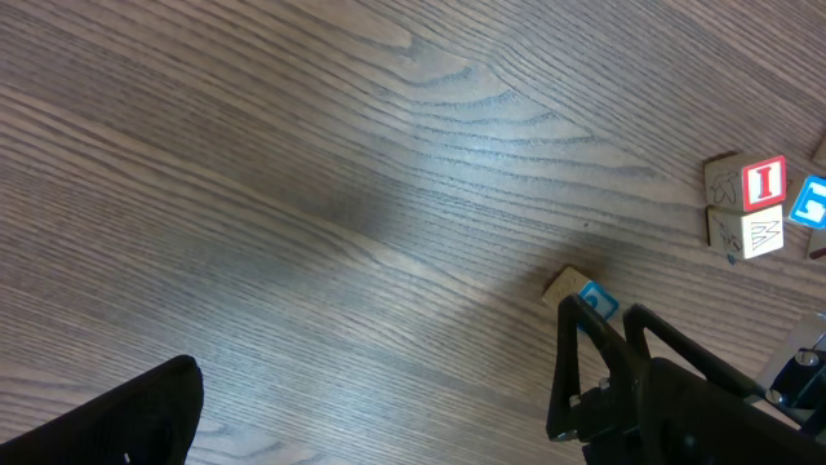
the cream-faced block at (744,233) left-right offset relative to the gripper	21.7 cm to the right
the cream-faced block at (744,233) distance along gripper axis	17.6 cm
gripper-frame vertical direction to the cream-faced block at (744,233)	down
